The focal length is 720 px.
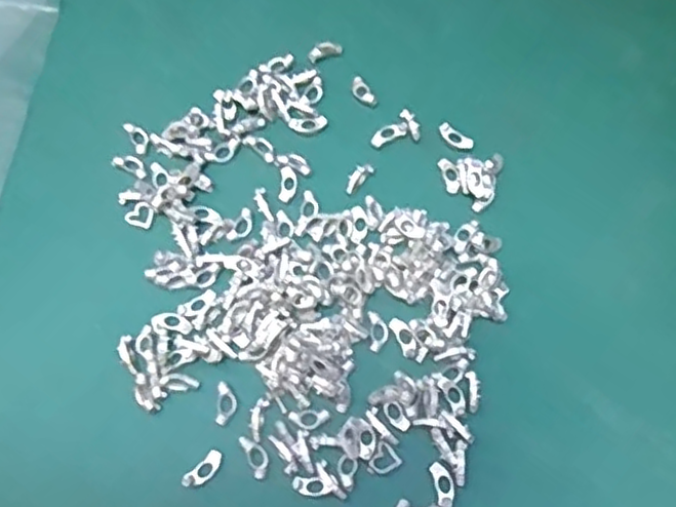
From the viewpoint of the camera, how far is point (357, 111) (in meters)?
0.421

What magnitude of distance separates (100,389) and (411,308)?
0.534ft

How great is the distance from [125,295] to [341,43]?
0.196 meters

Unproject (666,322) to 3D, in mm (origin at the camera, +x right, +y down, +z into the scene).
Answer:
(169, 37, 375)

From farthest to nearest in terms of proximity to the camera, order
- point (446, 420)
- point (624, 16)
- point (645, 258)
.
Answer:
point (624, 16)
point (645, 258)
point (446, 420)

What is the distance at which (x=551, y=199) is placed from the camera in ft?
1.320

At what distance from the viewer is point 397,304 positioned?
373 millimetres

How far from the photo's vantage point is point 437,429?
346 mm

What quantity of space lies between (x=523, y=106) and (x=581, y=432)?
0.185 metres

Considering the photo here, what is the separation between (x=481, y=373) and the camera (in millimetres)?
359

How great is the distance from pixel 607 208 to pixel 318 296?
0.550ft

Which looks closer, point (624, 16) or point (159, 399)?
point (159, 399)

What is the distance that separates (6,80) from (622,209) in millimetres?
350

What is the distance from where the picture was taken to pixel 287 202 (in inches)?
15.62

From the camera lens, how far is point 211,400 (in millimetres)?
353

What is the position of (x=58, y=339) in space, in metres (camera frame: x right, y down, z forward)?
(-0.143, 0.044, 0.364)

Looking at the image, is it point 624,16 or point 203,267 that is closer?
point 203,267

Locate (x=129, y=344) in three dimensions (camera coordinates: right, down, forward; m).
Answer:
(-0.106, 0.047, 0.363)

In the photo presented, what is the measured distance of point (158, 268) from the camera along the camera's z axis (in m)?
0.377

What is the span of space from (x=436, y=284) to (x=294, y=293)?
7.3 centimetres

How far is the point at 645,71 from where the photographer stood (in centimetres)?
42.9

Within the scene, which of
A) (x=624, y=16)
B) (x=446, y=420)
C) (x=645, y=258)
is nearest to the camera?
(x=446, y=420)

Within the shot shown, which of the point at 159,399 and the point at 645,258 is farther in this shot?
the point at 645,258
